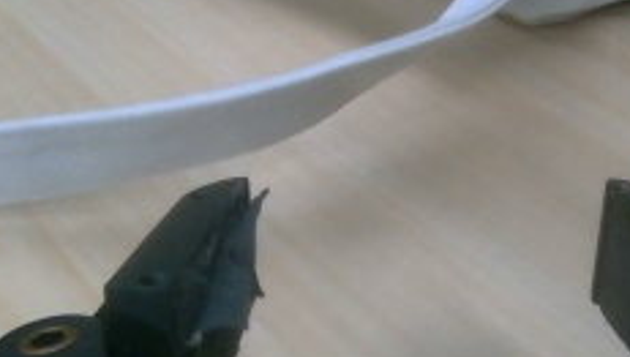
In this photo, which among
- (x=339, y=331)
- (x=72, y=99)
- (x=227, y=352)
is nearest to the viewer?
(x=227, y=352)

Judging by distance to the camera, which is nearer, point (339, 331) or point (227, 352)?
point (227, 352)

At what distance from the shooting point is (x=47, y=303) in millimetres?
152

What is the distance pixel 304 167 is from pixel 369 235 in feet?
0.090

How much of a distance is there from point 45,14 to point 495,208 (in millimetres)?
159

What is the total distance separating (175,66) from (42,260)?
0.068 m

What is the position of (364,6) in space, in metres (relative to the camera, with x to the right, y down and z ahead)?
(0.016, -0.056, 0.193)

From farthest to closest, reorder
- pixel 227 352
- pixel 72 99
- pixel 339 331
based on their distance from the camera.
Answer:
pixel 72 99, pixel 339 331, pixel 227 352

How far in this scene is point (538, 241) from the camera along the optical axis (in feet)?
0.478

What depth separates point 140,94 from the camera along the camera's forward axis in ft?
0.602

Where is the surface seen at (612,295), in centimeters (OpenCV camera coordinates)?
(4.8, 1.9, 9.1)

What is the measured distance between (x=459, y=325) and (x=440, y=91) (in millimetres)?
70

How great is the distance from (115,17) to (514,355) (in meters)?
0.161

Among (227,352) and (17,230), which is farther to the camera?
(17,230)

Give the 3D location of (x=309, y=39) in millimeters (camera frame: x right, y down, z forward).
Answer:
(-1, -44, 189)

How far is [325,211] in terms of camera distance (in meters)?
0.157

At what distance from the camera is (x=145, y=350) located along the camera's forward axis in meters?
0.068

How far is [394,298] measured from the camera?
14.3cm

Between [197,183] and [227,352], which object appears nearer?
[227,352]

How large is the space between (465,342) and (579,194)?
51 millimetres

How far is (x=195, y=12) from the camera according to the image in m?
0.199

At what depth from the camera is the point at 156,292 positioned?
0.068 metres

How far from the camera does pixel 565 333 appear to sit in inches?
5.25
